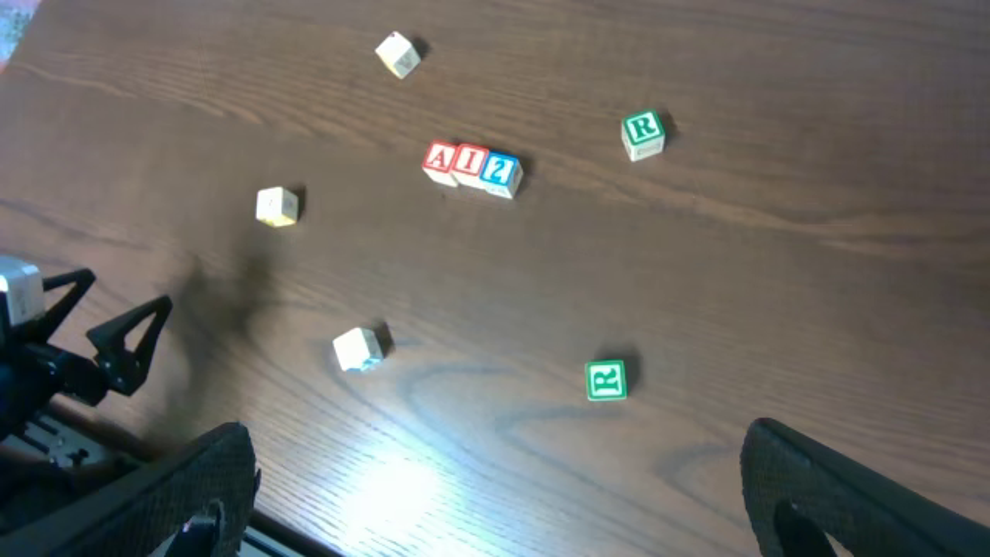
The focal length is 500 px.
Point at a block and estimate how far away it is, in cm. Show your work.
Location: (644, 133)
Opposite edges: (636, 115), (651, 156)
Size in the image = sqrt((651 - 636)^2 + (156 - 115)^2) = 44 px
Real size: about 3.9 cm
Depth = focal length * real size / size in the image = 500 * 3.9 / 44 = 44.3 cm
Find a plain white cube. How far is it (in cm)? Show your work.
Location: (356, 345)
Opposite edges: (338, 356), (378, 343)
Size in the image = sqrt((378 - 338)^2 + (356 - 343)^2) = 42 px
Real size: about 3.7 cm
Depth = focal length * real size / size in the image = 500 * 3.7 / 42 = 44.0 cm
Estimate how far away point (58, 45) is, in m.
0.730
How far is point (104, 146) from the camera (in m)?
0.655
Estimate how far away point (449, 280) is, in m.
0.484
